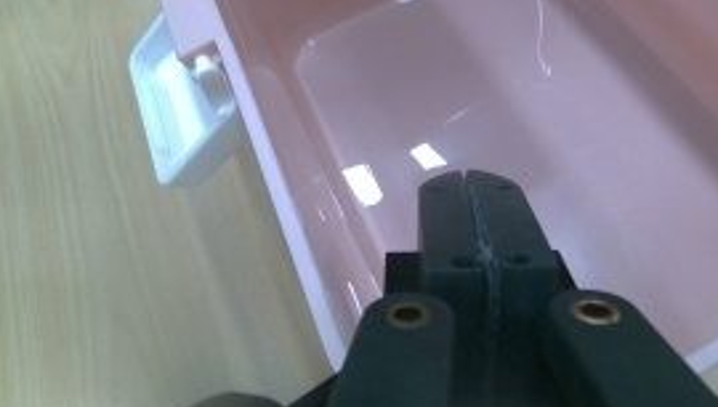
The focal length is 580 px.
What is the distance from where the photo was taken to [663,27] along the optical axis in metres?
0.232

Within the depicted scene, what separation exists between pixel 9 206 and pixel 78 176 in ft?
0.114

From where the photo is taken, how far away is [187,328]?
235mm

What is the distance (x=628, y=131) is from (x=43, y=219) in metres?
0.260

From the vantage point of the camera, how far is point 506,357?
0.081m

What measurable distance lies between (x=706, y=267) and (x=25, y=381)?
0.861 feet

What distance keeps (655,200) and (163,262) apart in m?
0.199

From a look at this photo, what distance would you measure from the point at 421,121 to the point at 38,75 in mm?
216

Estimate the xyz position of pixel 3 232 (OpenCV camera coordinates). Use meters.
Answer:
(-0.162, 0.013, 0.281)

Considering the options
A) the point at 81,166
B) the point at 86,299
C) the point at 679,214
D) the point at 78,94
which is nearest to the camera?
the point at 679,214

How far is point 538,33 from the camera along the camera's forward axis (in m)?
0.254

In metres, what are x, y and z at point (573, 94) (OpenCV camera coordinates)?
(0.090, -0.046, 0.235)

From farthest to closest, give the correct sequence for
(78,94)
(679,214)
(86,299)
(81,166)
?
(78,94) → (81,166) → (86,299) → (679,214)

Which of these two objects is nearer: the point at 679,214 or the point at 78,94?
the point at 679,214

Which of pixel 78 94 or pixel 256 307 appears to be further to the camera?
pixel 78 94

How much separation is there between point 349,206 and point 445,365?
0.175 metres

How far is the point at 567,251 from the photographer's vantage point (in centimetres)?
20.8

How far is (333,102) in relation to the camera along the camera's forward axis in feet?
0.861

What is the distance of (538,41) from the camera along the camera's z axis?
25.2 cm

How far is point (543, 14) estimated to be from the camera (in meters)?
0.257

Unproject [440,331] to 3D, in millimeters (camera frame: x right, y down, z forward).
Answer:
(10, 15, 68)

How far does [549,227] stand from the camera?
213mm

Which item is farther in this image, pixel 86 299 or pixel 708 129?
pixel 86 299
